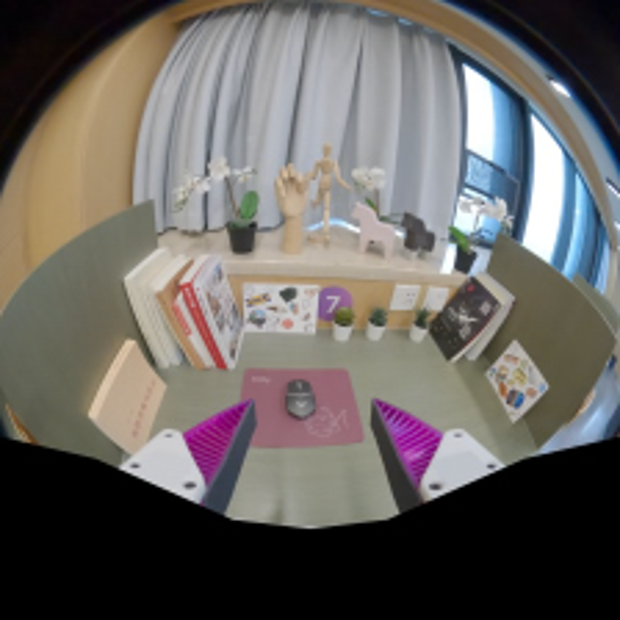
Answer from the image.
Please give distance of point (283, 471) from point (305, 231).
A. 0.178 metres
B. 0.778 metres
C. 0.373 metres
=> B
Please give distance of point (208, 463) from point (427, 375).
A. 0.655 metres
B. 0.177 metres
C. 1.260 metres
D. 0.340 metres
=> A
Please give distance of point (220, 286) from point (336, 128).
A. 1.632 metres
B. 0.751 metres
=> B
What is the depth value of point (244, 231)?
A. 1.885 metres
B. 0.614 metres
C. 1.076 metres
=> B
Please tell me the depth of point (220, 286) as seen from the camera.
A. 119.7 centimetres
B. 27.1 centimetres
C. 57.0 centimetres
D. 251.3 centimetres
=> C
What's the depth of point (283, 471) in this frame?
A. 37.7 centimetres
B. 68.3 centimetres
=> A
